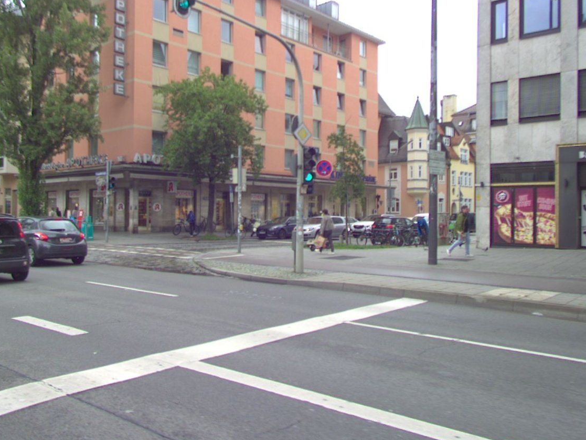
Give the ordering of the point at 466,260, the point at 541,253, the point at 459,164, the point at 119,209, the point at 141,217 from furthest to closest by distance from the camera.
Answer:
the point at 459,164
the point at 141,217
the point at 119,209
the point at 541,253
the point at 466,260

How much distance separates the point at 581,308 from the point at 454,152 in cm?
6257

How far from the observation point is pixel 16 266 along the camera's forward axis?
1001 cm

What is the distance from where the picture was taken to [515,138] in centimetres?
2191

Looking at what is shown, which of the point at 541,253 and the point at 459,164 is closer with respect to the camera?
the point at 541,253

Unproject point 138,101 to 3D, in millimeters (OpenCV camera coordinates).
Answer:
(-9804, -7258, 32153)

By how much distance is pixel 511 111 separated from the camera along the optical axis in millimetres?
22009

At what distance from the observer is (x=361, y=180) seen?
25.1 metres

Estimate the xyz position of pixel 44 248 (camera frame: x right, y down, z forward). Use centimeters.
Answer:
(-521, 58, 1055)

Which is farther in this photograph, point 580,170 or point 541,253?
point 580,170

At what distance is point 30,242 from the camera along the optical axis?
10358 mm

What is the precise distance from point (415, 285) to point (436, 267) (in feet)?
14.3

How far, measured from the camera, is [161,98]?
33834mm

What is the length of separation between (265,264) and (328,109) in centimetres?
3385

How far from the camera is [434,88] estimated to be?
15646mm

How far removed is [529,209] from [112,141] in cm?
2453

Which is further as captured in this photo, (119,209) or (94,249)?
(119,209)

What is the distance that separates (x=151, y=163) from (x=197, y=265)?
61.9 feet

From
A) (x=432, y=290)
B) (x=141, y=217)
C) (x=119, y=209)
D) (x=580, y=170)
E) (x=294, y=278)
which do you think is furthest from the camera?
(x=141, y=217)

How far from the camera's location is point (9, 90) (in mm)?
28012

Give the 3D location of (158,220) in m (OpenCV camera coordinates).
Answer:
(-8.88, 0.01, 33.79)

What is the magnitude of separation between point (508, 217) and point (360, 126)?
30741mm

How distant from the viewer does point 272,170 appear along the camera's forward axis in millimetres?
41898
